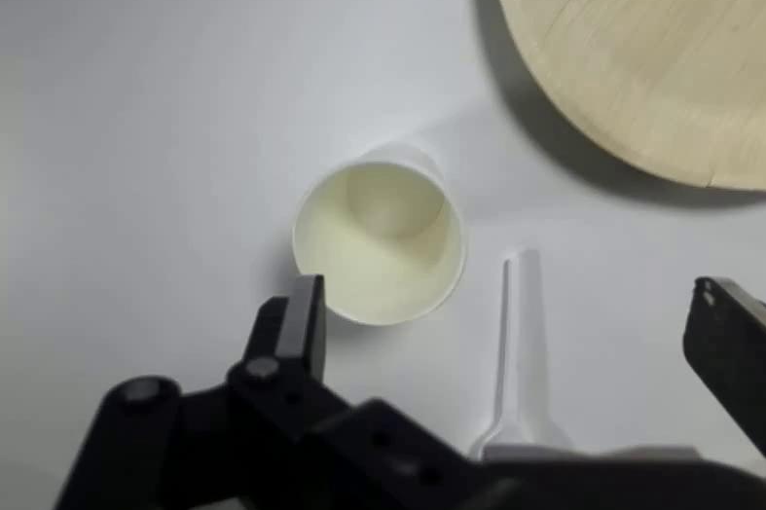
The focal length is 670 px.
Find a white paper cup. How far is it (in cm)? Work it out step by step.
Pixel: (382, 248)
Edge pixels: (341, 166), (419, 317)
Size in the image = √((419 - 341)² + (317 - 166)²) = 170 px
Physical size ≈ 9.0 cm
Distance = focal length × physical size / size in the image = 670 × 9.0 / 170 = 35.5 cm
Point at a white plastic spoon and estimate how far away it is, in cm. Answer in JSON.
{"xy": [524, 346], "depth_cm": 39.8}
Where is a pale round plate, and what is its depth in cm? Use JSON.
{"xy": [733, 15], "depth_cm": 32.5}
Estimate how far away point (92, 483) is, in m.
0.09
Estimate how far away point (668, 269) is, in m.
0.37
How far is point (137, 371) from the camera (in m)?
0.44
